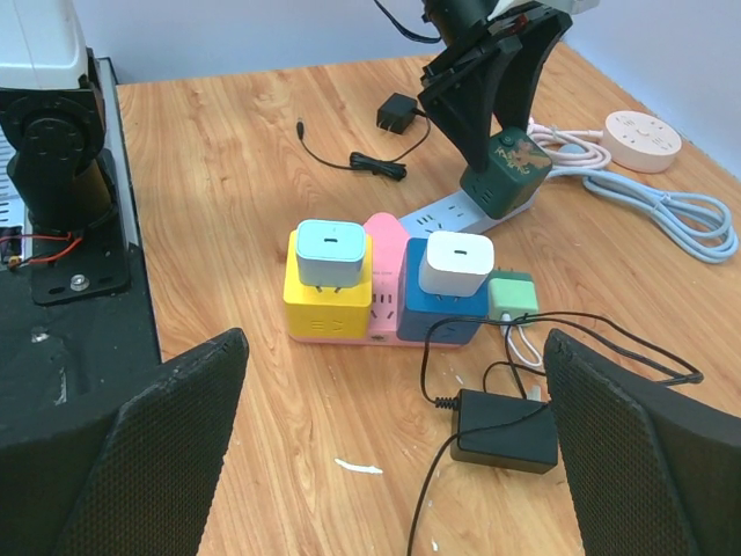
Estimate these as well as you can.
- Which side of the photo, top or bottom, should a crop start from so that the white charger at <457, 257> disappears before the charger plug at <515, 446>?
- top
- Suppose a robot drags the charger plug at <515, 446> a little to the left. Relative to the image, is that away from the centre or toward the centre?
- toward the centre
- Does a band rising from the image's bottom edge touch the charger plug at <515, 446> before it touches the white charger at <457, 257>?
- yes
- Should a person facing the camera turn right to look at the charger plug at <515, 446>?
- no
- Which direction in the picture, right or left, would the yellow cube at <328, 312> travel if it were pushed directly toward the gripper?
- right
